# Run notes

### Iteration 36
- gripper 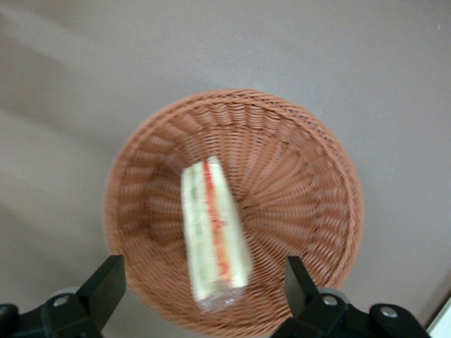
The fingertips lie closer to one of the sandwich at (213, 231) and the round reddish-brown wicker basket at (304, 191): the sandwich.

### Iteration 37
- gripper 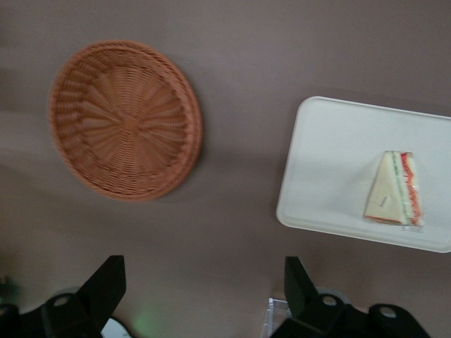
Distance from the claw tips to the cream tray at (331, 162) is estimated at 17.2 inches.
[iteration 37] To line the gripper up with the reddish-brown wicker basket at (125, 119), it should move 7.3 inches to the left and 3.7 inches up.
